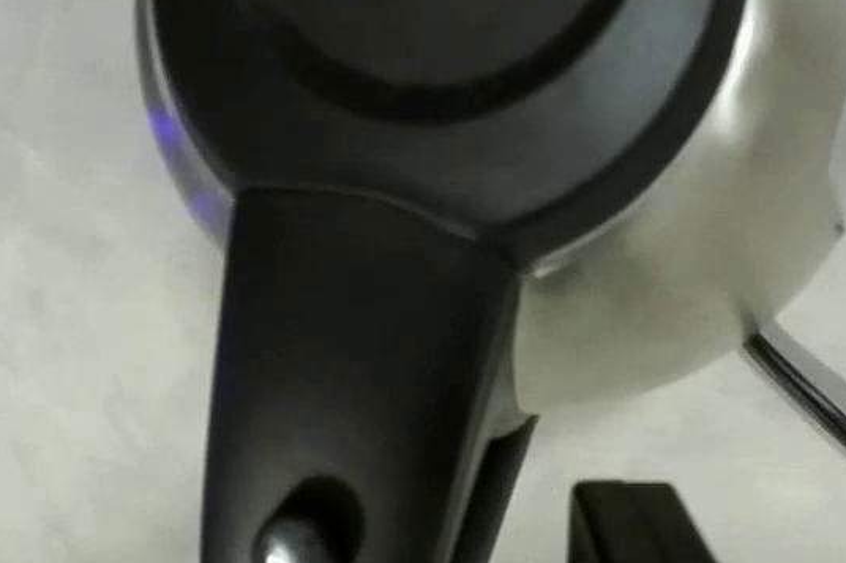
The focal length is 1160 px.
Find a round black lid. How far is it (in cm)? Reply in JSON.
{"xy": [442, 27], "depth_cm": 15.3}
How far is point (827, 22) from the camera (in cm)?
17.1
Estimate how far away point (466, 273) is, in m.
0.155
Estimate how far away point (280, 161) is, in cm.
16.0
